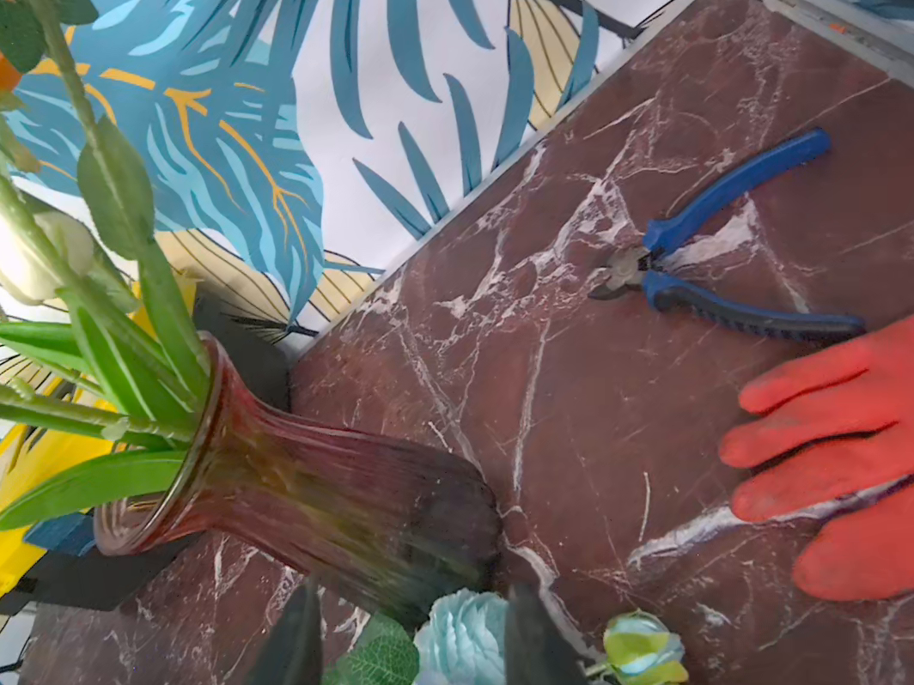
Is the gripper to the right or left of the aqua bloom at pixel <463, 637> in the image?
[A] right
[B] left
B
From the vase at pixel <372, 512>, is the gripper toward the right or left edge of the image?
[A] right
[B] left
A
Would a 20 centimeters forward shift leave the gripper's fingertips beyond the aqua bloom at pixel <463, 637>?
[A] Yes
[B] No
A
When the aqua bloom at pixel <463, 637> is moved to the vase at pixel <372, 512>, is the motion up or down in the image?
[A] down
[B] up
B
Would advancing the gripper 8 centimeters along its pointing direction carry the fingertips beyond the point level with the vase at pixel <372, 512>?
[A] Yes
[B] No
B
